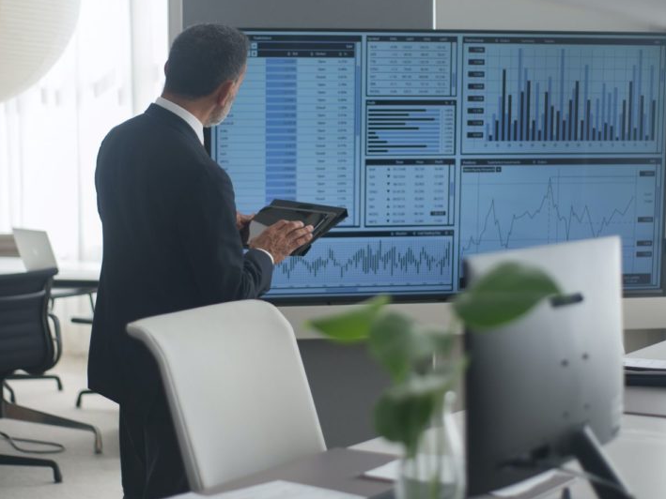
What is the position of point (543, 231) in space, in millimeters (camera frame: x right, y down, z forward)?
(706, -61, 3564)

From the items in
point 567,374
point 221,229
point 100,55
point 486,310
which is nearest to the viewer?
point 486,310

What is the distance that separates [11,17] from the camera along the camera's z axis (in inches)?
175

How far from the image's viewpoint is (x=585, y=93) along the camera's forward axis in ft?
11.6

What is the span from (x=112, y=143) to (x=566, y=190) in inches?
63.9

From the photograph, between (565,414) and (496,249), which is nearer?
(565,414)

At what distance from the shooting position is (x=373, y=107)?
348 cm

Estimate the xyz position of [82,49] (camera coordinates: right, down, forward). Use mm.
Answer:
(-1551, -1242, 6656)

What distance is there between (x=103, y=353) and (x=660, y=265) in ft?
6.55

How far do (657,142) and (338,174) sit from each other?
1.10 metres

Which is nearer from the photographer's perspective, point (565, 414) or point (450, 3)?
point (565, 414)

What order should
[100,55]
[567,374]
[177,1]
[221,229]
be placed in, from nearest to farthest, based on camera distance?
[567,374] < [221,229] < [177,1] < [100,55]

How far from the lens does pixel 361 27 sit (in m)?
3.51

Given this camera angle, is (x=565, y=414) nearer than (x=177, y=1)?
Yes

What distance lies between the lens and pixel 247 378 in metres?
2.06

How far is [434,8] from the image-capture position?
3.59m

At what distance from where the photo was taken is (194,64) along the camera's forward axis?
8.47 ft

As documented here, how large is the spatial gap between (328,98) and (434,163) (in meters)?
0.41

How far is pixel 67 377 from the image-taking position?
638cm

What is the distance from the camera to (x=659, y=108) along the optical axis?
3590mm

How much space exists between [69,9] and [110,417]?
6.59 ft

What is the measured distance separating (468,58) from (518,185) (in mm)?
451

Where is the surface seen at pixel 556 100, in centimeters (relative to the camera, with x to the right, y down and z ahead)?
(75, -50, 353)
